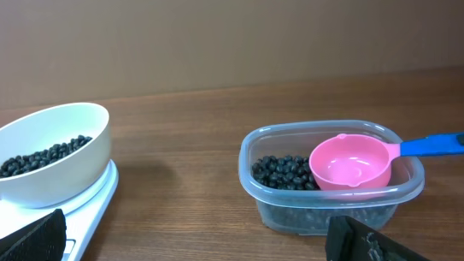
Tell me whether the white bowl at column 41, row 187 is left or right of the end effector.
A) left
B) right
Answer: A
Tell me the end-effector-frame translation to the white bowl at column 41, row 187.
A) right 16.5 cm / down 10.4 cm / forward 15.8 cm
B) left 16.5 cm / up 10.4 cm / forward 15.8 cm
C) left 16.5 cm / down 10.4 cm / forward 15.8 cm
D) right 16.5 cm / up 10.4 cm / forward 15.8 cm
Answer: C
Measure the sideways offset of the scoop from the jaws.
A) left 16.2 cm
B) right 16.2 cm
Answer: B
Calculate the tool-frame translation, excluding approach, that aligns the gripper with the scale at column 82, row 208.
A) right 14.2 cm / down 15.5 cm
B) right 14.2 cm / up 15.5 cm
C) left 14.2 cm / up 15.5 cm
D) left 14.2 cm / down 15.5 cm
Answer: D
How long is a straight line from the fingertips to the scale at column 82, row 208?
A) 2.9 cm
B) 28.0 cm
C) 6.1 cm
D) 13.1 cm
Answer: B
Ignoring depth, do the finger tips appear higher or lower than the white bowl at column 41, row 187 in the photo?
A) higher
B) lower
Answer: B
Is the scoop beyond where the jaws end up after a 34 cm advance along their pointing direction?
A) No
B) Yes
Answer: A
